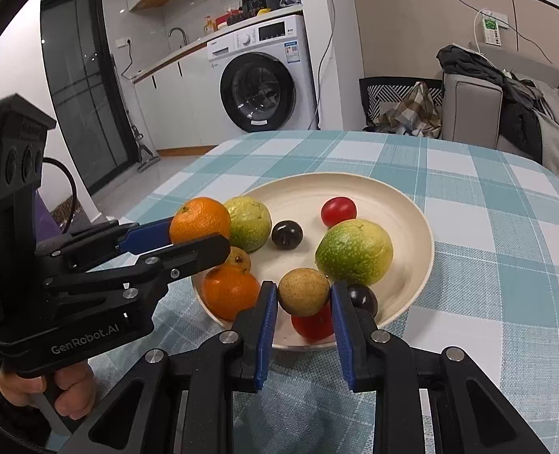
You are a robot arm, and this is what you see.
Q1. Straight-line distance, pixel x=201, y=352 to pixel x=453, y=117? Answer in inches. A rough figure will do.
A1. 39

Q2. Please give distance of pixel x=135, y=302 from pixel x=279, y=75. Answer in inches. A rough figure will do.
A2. 48

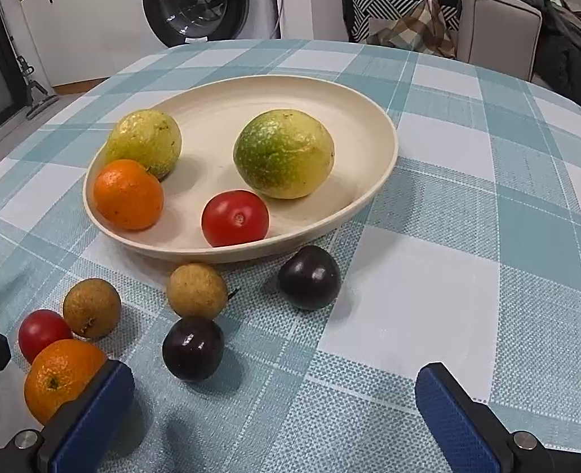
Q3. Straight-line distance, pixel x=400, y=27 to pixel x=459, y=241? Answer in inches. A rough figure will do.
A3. 57

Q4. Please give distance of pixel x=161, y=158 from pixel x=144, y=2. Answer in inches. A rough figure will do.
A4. 54

